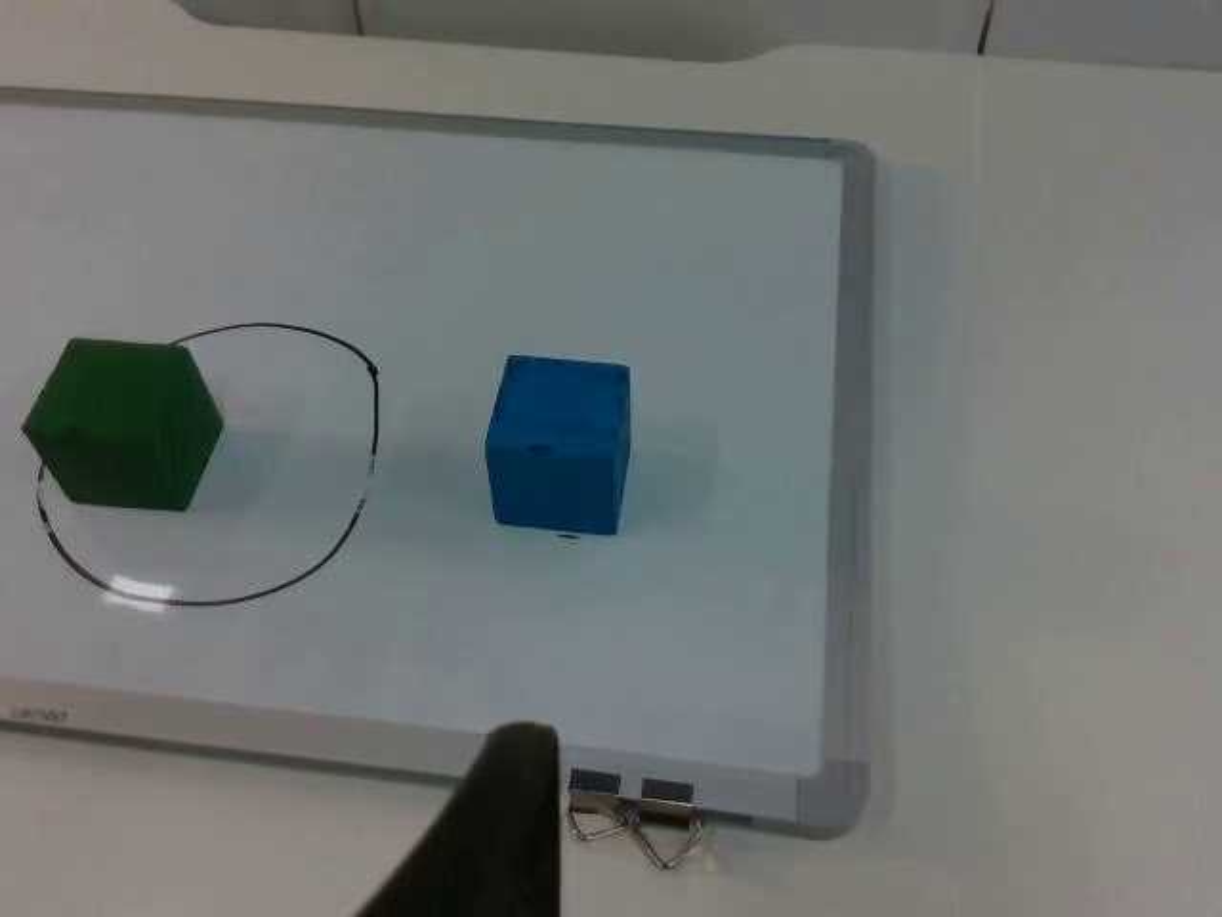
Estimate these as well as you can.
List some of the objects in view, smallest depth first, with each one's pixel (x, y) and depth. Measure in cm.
- metal binder clip: [665, 803], 39.0 cm
- metal binder clip: [589, 791], 39.5 cm
- blue cube: [558, 438], 43.2 cm
- green cube: [126, 425], 44.4 cm
- whiteboard: [298, 579], 45.7 cm

